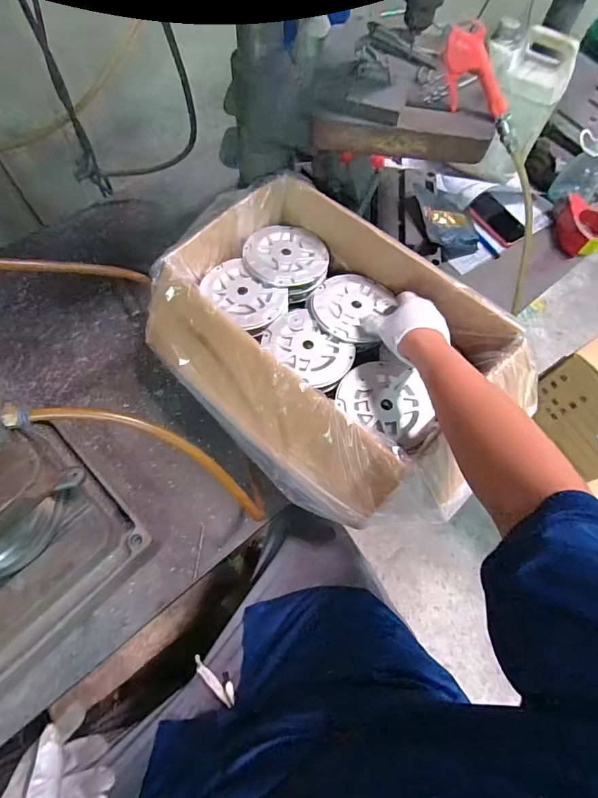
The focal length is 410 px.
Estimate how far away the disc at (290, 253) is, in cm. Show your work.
Endpoints: (241, 257), (329, 257)
Real size: about 14.3 cm
Size in pixels = 329 - 241 = 88 px
Distance from the camera = focal length * real size / size in pixels = 410 * 14.3 / 88 = 66.6 cm
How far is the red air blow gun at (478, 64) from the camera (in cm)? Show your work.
Endpoints: (480, 24), (494, 119)
Real size: about 13.3 cm
Size in pixels = sqrt((494 - 480)^2 + (119 - 24)^2) = 96 px
Distance from the camera = focal length * real size / size in pixels = 410 * 13.3 / 96 = 56.8 cm
